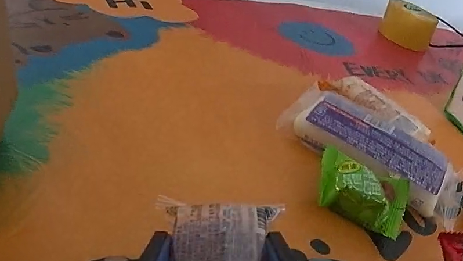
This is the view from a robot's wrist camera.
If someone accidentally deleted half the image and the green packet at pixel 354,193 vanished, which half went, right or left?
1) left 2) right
2
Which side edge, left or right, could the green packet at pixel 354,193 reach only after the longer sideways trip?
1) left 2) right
1
